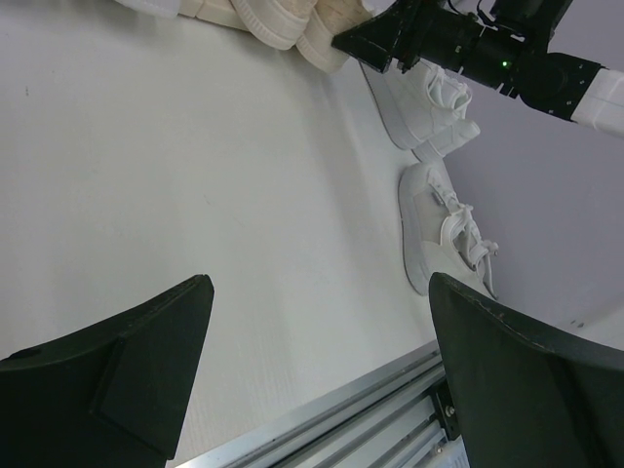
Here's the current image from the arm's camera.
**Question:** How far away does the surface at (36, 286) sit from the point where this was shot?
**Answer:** Approx. 0.230 metres

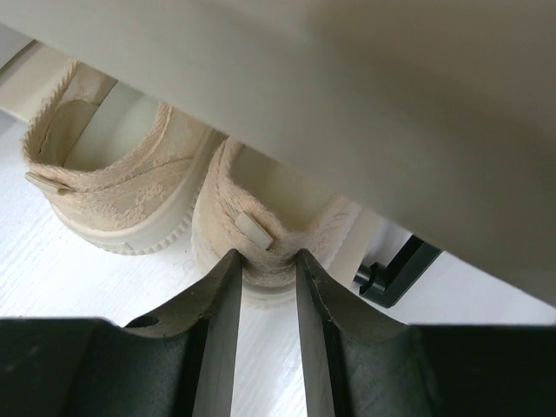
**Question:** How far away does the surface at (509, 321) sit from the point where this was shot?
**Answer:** Approx. 0.248 metres

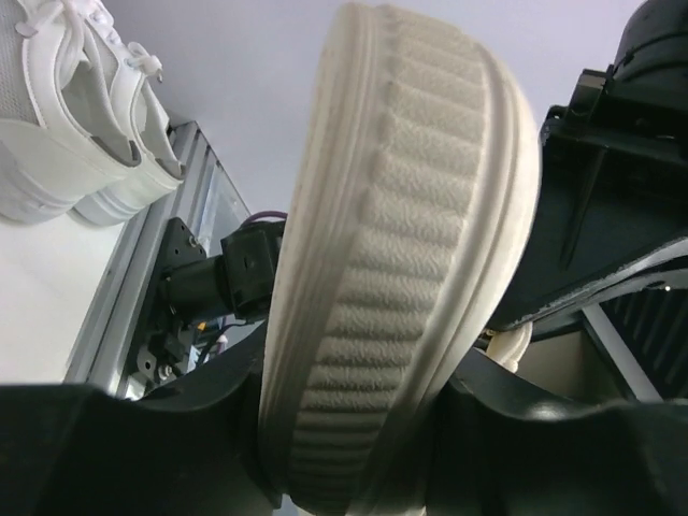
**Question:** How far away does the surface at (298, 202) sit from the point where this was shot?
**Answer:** Approx. 0.072 metres

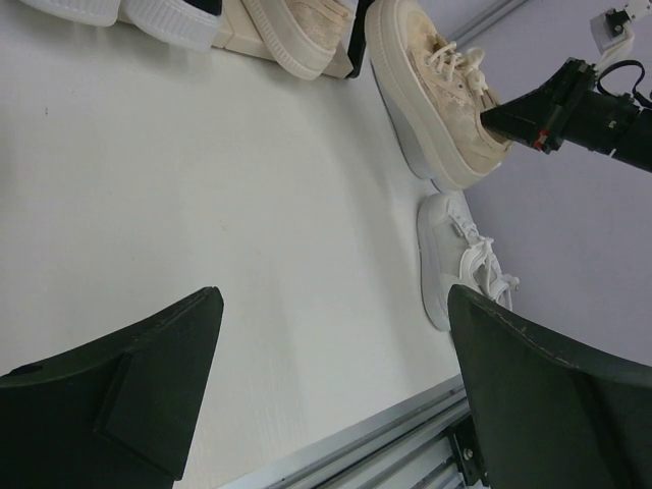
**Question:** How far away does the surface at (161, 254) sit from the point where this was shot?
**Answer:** Approx. 0.300 metres

